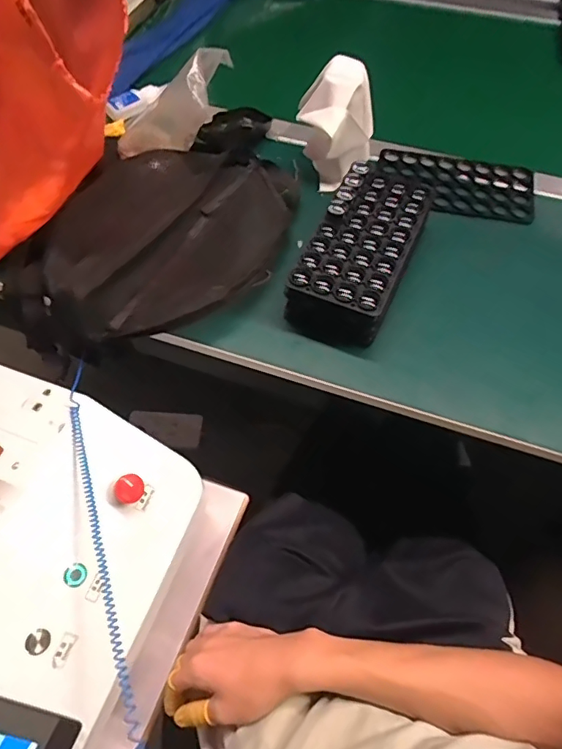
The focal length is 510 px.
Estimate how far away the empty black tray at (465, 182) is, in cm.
64.4
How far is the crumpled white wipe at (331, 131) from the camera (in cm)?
60.3
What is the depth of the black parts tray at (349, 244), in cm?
54.5
